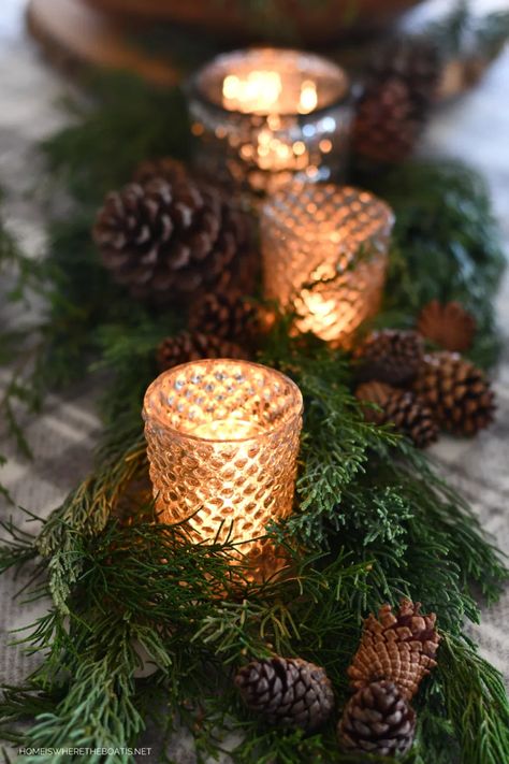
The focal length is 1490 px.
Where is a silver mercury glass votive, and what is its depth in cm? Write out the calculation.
Position in the image: (271, 118)
Edges: (191, 114), (350, 120)
Size in pixels = sqrt((350 - 191)^2 + (120 - 114)^2) = 159 px
Real size ≈ 9.5 cm
Distance from the camera = focal length * real size / size in pixels = 1490 * 9.5 / 159 = 89.0 cm
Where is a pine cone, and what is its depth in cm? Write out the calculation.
Position in the image: (173, 239)
Edges: (96, 226), (252, 254)
Size in pixels = sqrt((252 - 96)^2 + (254 - 226)^2) = 158 px
Real size ≈ 8.7 cm
Distance from the camera = focal length * real size / size in pixels = 1490 * 8.7 / 158 = 82.0 cm
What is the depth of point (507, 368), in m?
0.838
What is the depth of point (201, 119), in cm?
88.3
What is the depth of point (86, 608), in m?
0.648
